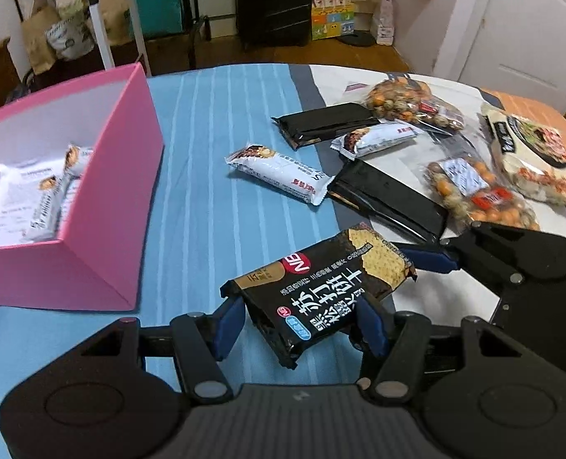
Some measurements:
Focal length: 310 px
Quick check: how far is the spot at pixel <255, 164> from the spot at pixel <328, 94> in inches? Roughly 7.6 inches
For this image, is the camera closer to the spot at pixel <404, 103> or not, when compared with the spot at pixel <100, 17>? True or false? True
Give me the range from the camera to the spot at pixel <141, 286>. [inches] Roughly 9.7 inches
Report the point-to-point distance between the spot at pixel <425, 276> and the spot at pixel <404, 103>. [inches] Roughly 8.8 inches
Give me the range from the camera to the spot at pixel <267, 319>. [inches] Roughly 5.8 inches
